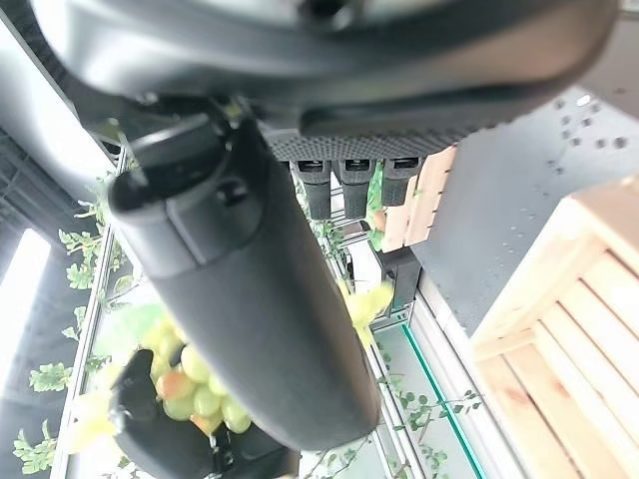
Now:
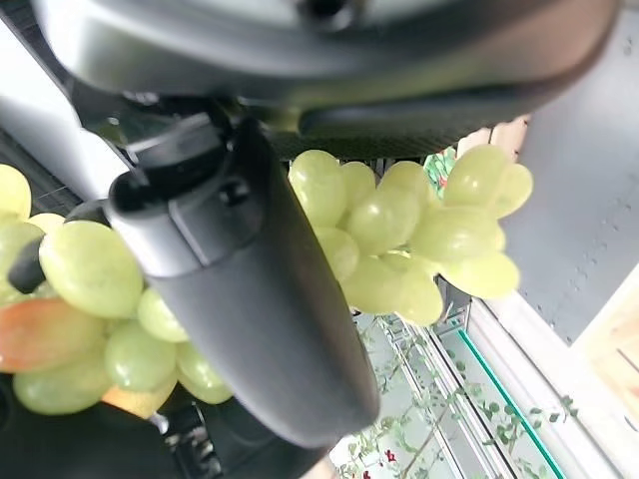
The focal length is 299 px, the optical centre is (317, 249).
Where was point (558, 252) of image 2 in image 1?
[471, 266]
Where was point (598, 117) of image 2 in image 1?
[506, 154]
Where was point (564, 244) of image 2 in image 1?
[475, 259]
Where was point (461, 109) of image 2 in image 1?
on the gripper
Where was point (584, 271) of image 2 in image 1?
[488, 285]
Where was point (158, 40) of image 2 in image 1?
on the gripper
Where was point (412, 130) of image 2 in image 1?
on the gripper
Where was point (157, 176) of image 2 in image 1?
on the gripper
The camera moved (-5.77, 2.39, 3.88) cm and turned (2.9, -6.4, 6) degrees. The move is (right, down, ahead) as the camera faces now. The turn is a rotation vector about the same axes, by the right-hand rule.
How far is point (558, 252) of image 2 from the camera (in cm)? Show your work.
Match in image 1: (471, 266)
Lens distortion: small
Without the rotation = (471, 266) rotated by (-2.9, 6.4, -6) degrees = (518, 264)
Parallax in x = 518 − 558 = -40 px
Pixels from centre = 518 − 317 = 201 px
Depth = (focal length × move right − pixels from centre × move ahead) / parallax = (299 × (-5.77) − 201 × 3.88) / (-40) = (-1725.23 − 779.88) / (-40) = -2505.11 / (-40) = 62.6 cm
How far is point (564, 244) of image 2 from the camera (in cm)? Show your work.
Match in image 1: (475, 259)
Lens distortion: small
Without the rotation = (475, 259) rotated by (-2.9, 6.4, -6) degrees = (522, 256)
Parallax in x = 522 − 564 = -42 px
Pixels from centre = 522 − 317 = 205 px
Depth = (focal length × move right − pixels from centre × move ahead) / parallax = (299 × (-5.77) − 205 × 3.88) / (-42) = (-1725.23 − 795.4) / (-42) = -2520.63 / (-42) = 60.0 cm
